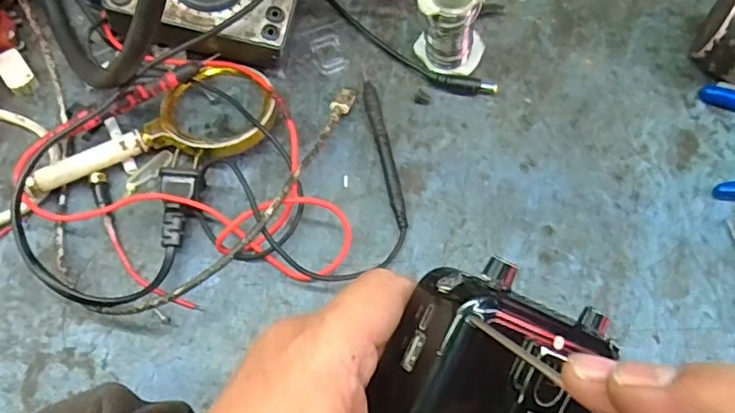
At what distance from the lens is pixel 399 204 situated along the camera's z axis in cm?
34.3

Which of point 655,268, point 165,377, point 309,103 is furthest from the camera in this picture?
point 309,103

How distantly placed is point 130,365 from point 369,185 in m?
0.166

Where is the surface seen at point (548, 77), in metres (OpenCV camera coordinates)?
(0.122, -0.087, 0.392)

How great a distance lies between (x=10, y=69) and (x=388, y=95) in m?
0.238

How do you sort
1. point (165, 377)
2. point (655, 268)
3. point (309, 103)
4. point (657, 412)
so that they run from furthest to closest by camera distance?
point (309, 103)
point (655, 268)
point (165, 377)
point (657, 412)

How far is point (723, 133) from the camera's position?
1.246 ft

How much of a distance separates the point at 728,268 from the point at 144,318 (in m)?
0.333

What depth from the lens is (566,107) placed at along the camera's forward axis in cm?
38.2

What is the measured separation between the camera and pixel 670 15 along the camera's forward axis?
41.8cm

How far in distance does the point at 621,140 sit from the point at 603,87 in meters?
0.041

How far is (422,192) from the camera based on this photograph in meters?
0.354

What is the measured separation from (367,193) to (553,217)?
0.113 meters

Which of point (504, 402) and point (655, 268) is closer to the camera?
point (504, 402)

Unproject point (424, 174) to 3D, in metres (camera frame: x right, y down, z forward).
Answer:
(0.035, -0.020, 0.359)

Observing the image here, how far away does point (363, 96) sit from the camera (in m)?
0.374

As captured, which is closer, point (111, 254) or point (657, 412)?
point (657, 412)

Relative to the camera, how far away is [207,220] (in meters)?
0.338

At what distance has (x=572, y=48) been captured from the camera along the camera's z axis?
402 mm

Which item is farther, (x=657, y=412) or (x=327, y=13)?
(x=327, y=13)

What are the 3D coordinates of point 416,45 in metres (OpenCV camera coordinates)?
(0.034, -0.111, 0.399)

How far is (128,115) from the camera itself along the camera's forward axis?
1.193ft

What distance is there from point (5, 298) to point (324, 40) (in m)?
0.247
